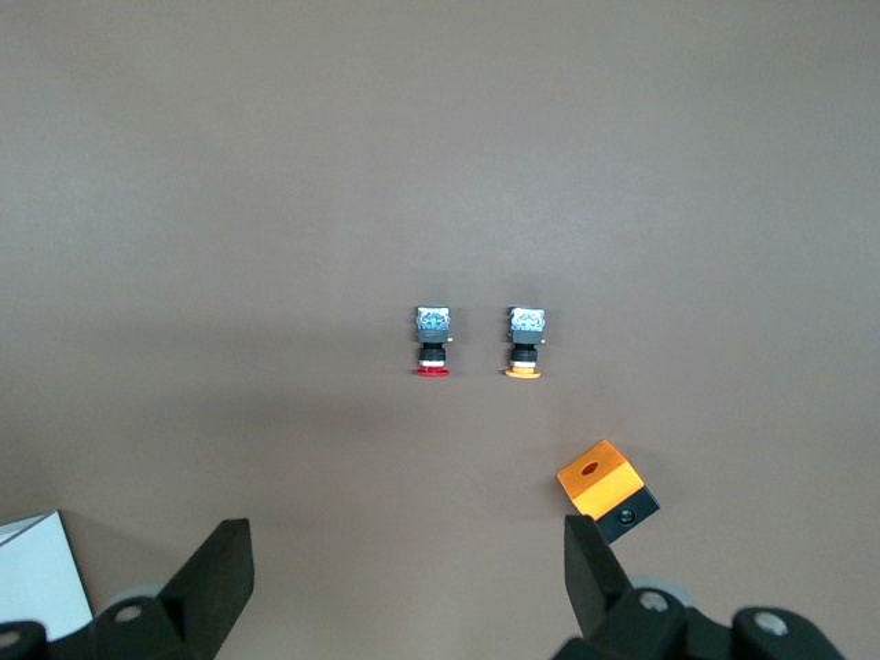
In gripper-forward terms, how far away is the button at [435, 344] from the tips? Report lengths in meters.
Approx. 0.426 m.

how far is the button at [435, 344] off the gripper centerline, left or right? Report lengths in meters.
Approximately 0.006 m right.

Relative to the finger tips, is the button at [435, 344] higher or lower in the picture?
The button at [435, 344] is higher in the picture.

